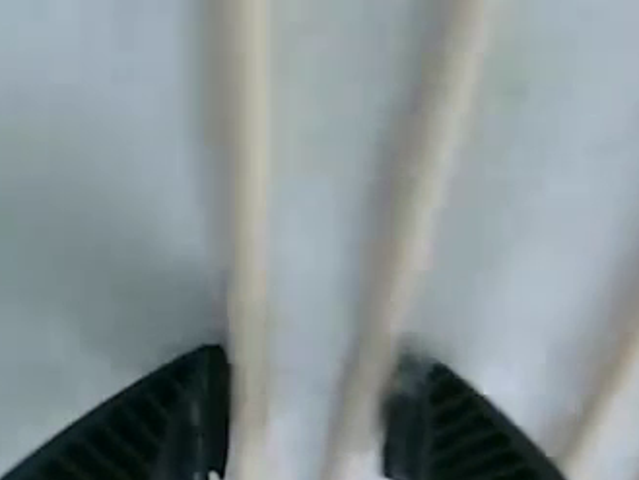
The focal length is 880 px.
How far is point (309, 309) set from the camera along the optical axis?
0.138 meters

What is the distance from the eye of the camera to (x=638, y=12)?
12.5 cm

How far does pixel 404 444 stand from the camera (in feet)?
0.419

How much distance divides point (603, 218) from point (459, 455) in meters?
0.047

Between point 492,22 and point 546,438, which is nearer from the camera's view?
point 492,22

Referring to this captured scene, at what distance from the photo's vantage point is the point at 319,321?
13.9 cm

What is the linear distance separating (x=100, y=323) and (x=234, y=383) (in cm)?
2.3

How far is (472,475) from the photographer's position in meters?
0.108

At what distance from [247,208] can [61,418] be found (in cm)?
4.7

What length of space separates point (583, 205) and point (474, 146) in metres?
0.019

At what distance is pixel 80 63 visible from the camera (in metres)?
0.121

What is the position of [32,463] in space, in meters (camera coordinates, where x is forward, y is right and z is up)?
(0.104, -0.035, -0.027)

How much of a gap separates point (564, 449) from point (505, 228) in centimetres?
4.2

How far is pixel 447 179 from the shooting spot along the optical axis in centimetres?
13.2

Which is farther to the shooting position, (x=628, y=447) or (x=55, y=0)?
(x=628, y=447)

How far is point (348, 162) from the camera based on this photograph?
0.428 feet

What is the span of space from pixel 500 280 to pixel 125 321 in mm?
59

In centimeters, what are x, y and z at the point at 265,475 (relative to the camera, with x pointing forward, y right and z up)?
(14.8, -0.9, -4.0)

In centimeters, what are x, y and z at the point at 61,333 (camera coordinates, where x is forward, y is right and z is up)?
(13.5, -4.0, -1.5)

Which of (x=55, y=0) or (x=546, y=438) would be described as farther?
(x=546, y=438)

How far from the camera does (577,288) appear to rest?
14.0 centimetres
